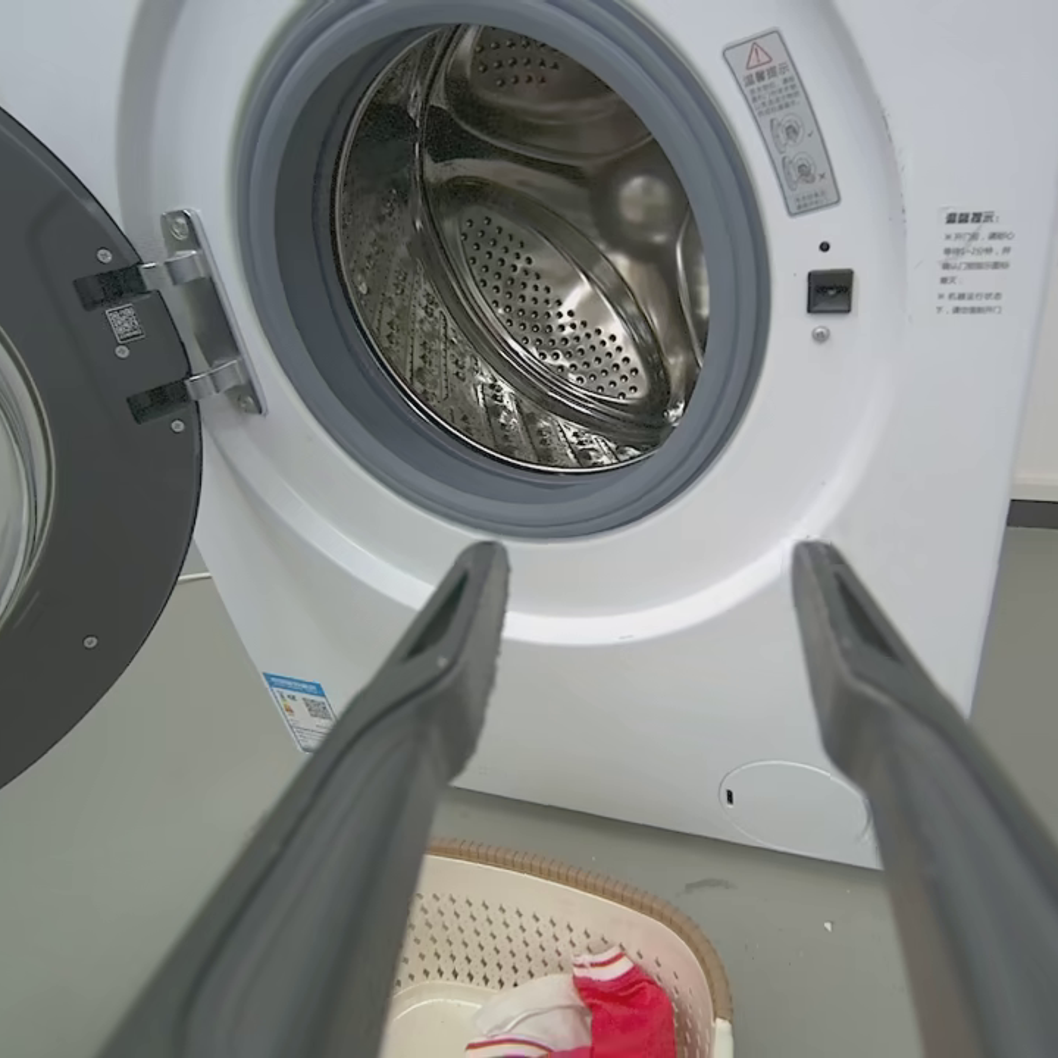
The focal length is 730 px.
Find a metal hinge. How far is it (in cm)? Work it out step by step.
Position in the image: (175, 276)
Edge pixels: (160, 222), (220, 394)
Size in pixels = √((220 − 160)² + (394 − 222)²) = 182 px
Physical size ≈ 11.5 cm
Depth = focal length × physical size ÷ size in pixels = 730 × 11.5 ÷ 182 = 46.1 cm
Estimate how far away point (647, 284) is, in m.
0.784
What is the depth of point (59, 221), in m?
0.405
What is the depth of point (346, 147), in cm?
47.2
